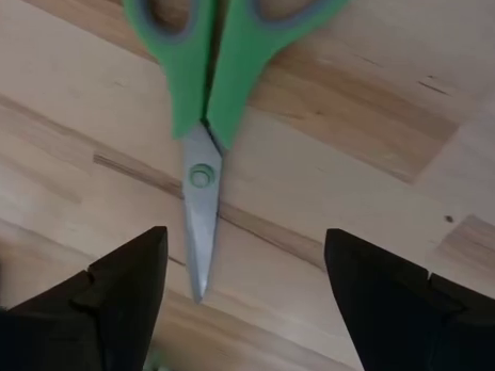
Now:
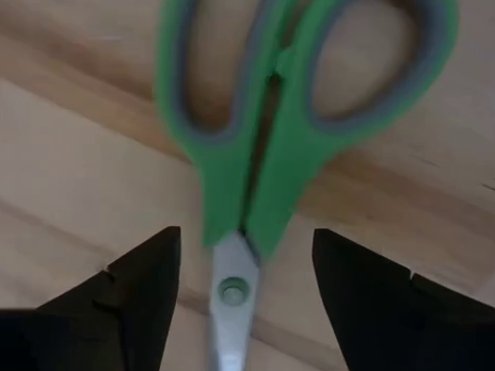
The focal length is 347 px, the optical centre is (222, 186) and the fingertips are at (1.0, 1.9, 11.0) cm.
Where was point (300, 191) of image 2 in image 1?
[250, 86]
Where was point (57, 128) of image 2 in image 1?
[47, 33]
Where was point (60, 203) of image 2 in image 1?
[56, 100]
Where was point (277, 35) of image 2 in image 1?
out of view
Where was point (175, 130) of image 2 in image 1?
[142, 33]
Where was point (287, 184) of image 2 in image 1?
[238, 80]
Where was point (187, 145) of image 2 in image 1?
[153, 47]
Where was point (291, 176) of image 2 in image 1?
[241, 72]
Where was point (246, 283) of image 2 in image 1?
[212, 169]
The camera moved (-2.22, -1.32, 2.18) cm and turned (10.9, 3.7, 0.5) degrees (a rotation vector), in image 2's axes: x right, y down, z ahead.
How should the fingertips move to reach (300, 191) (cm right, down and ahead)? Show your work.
In image 1: (250, 86)
Lens distortion: small
Without the rotation = (250, 86) rotated by (-10.9, -3.7, -0.5) degrees = (226, 155)
Disparity in x = 226 - 300 = -74 px
Pixels from centre = 226 - 222 = 4 px
Depth = (focal length * move right - pixels from centre * move ahead) / disparity = (347 * (-2.22) - 4 * 2.18) / (-74) = (-770.34 - 8.72) / (-74) = -779.06 / (-74) = 10.5 cm
Right of the camera = (x - centre x) * depth / focal length = (300 - 222) * 10.5 / 347 = 2.4 cm
Down from the camera = (y - centre y) * depth / focal length = (191 - 186) * 10.5 / 347 = 0.2 cm
From the fingertips = (right, down, depth) - fingertips = (2.4, 0.2, 10.5) - (1.0, 1.9, 11.0) = (1.4, -1.7, -0.5) cm
Would the fingertips close on that exact spot? maybe
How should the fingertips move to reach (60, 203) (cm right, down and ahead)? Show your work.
In image 1: (56, 100)
Lens distortion: small
Without the rotation = (56, 100) rotated by (-10.9, -3.7, -0.5) degrees = (32, 168)
Disparity in y = 168 - 203 = -35 px
Pixels from centre = 168 - 186 = -18 px
Depth = (focal length * move down - pixels from centre * move ahead) / disparity = (347 * (-1.32) - (-18) * 2.18) / (-35) = (-458.04 - (-39.24)) / (-35) = -418.8 / (-35) = 12.0 cm
Right of the camera = (x - centre x) * depth / focal length = (60 - 222) * 12.0 / 347 = -5.6 cm
Down from the camera = (y - centre y) * depth / focal length = (203 - 186) * 12.0 / 347 = 0.6 cm
From the fingertips = (right, down, depth) - fingertips = (-5.6, 0.6, 12.0) - (1.0, 1.9, 11.0) = (-6.6, -1.3, 1.0) cm
Would the fingertips close on that exact spot? no
